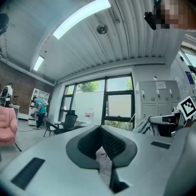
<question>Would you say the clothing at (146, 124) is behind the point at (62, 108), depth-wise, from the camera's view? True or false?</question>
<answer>False.</answer>
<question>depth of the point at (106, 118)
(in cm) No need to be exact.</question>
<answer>190</answer>
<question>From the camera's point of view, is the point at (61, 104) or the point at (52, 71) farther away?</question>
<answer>point at (61, 104)</answer>
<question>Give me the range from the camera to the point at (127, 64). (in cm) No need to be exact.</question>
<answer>171</answer>
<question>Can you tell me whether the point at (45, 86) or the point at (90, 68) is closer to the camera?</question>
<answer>point at (90, 68)</answer>
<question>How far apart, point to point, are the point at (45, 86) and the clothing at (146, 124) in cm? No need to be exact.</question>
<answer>516</answer>
